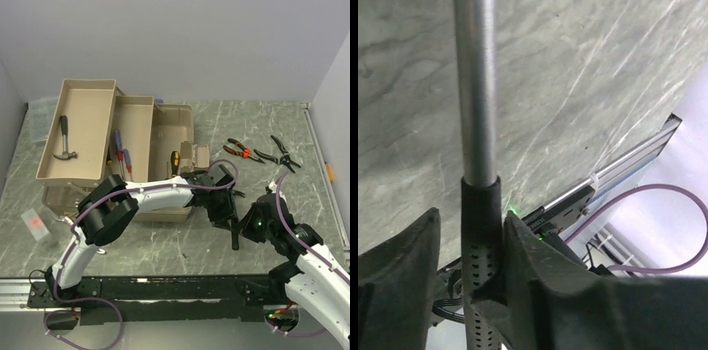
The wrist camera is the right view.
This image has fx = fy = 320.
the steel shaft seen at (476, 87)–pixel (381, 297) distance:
0.061 metres
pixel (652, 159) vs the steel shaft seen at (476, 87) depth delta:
0.443 metres
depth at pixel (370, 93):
0.108 metres
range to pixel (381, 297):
0.063 metres
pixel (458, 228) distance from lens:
0.230 metres
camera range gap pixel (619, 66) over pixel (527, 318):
0.164 metres
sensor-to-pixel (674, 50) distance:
0.288 metres
